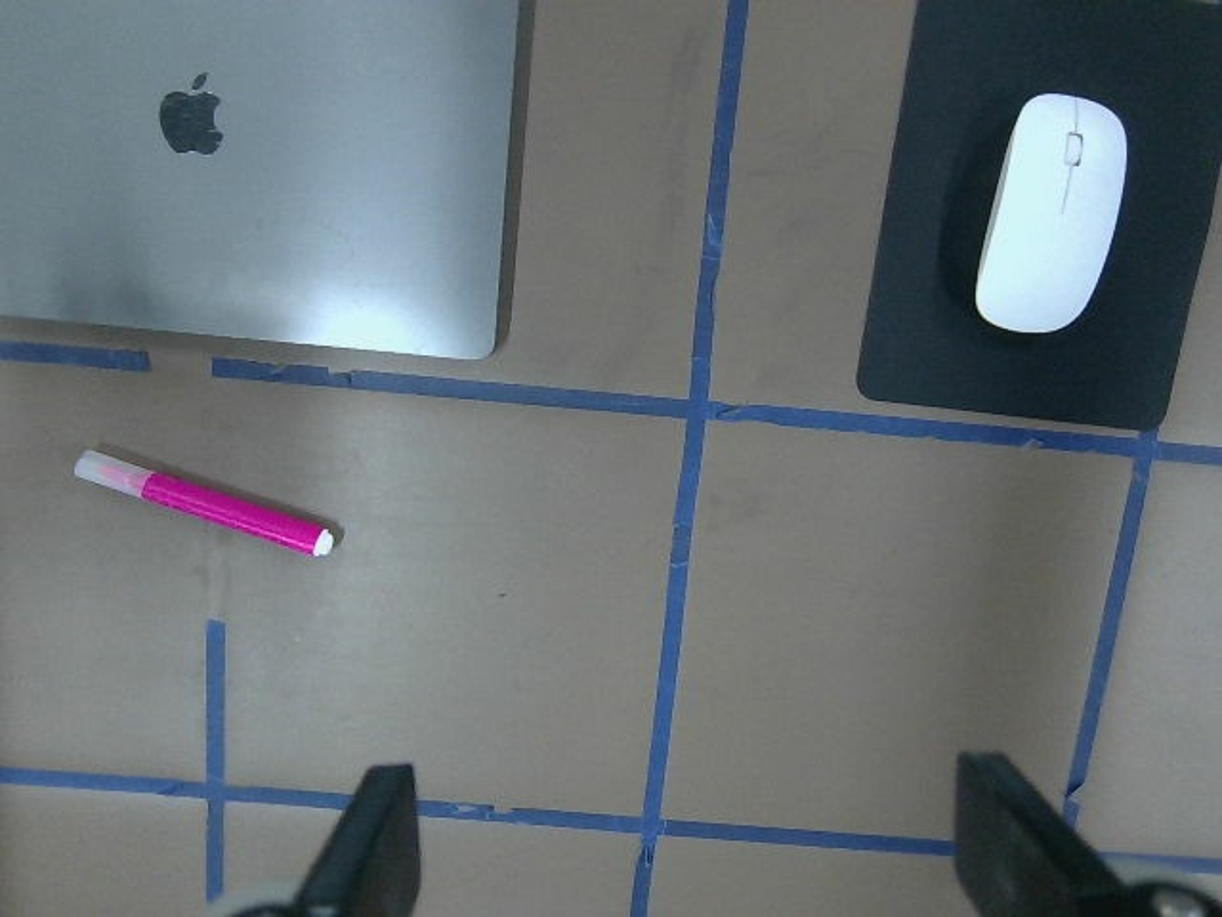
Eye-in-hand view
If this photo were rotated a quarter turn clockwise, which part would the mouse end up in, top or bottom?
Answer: bottom
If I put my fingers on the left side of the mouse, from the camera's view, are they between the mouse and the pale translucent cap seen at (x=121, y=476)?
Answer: yes
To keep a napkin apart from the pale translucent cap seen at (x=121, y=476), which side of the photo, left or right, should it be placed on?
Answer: right
